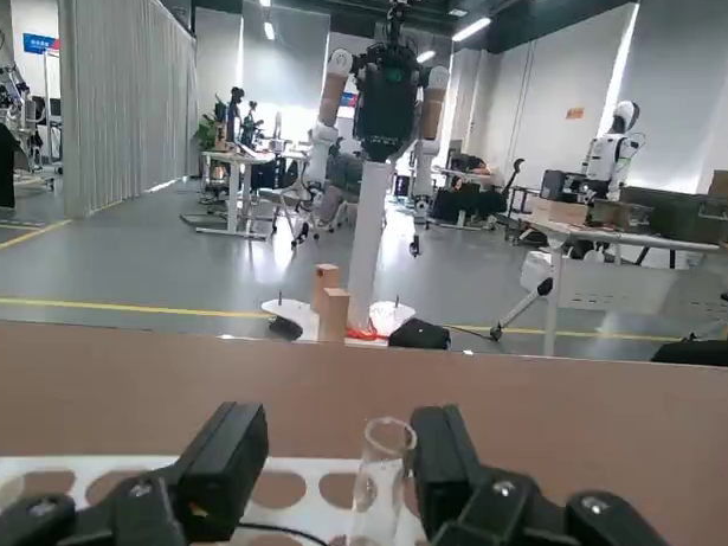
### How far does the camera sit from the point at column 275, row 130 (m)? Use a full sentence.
In this image, the depth of the point at column 275, row 130 is roughly 6.741 m.

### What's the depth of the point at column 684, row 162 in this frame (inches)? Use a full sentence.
The distance between the lens and the point at column 684, row 162 is 177.8 in.

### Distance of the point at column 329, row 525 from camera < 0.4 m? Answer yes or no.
Yes.

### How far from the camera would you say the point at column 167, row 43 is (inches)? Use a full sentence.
From the viewpoint of this photo, the point at column 167, row 43 is 248.2 in away.

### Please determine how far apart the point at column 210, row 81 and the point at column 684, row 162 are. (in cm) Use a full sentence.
The distance from the point at column 210, row 81 to the point at column 684, row 162 is 603.6 cm.

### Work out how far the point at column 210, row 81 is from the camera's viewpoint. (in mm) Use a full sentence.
The point at column 210, row 81 sits 6568 mm from the camera.

